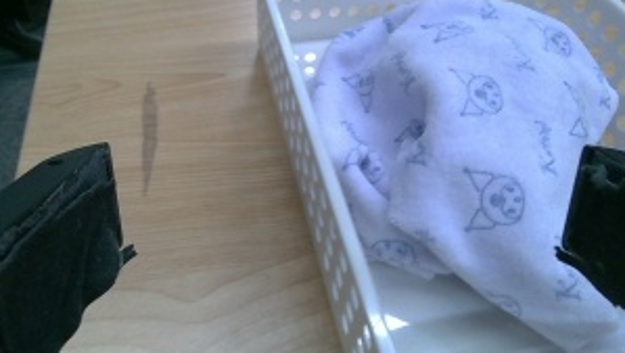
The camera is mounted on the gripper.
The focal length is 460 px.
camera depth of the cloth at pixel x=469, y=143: 7.9 in
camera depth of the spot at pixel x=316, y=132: 7.2 in
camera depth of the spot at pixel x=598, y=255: 3.3 in
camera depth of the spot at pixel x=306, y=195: 9.4 in
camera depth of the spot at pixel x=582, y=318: 7.6 in
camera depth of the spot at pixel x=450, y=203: 7.9 in
